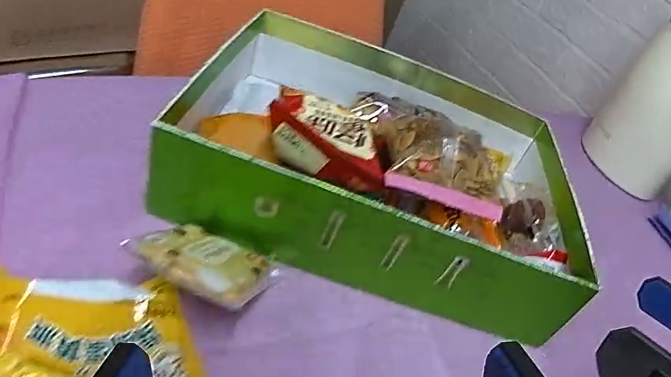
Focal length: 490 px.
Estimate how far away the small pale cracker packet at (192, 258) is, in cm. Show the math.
Physical size: about 6.6 cm
Edges: (144, 236), (261, 289)
Apparent size = sqrt((261 - 144)^2 + (289 - 236)^2) = 128 px
Depth = focal length * physical size / apparent size = 490 * 6.6 / 128 = 25.3 cm
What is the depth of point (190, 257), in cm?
23.6
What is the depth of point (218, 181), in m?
0.26
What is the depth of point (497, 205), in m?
0.28
